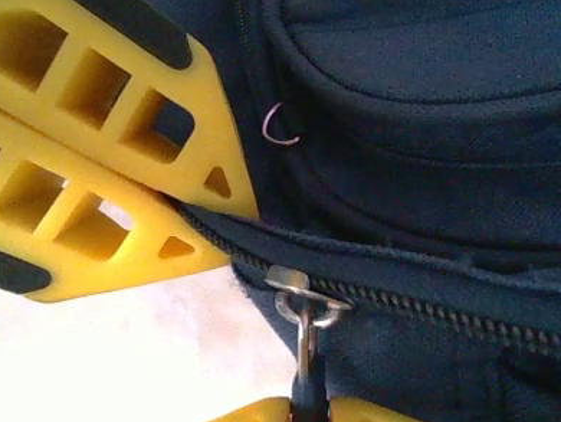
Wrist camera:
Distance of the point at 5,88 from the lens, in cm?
About 8.5 centimeters
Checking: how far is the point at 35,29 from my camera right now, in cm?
About 8.9 centimeters
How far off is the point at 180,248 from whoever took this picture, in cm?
About 10.9 centimeters
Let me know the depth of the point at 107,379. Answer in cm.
About 19.2 centimeters
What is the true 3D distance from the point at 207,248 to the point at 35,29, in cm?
About 4.7 centimeters
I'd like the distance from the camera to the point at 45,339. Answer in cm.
About 21.0 centimeters
